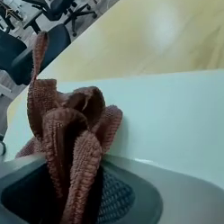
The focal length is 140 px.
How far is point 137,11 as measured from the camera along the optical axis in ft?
0.852

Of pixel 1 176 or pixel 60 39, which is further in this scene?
pixel 60 39

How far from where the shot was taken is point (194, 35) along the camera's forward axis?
7.45 inches

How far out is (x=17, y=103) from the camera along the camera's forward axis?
0.983ft

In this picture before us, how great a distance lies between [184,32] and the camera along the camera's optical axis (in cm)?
19.8

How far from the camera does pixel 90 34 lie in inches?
11.51

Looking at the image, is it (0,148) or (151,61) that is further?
(151,61)

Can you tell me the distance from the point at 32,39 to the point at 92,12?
66.63 inches

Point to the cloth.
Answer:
(68, 126)

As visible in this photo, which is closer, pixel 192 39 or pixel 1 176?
pixel 1 176

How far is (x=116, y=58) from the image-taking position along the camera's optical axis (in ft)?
0.761

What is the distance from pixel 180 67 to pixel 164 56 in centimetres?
3.1

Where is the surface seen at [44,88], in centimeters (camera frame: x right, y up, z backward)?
(-4.6, 1.5, -8.5)

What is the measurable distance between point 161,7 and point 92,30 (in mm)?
169

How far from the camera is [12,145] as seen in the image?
16.6 cm

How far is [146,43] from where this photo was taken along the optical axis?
0.219m

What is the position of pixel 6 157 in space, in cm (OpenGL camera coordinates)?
(-14.4, -7.4, -15.7)

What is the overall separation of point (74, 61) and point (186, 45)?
214 mm
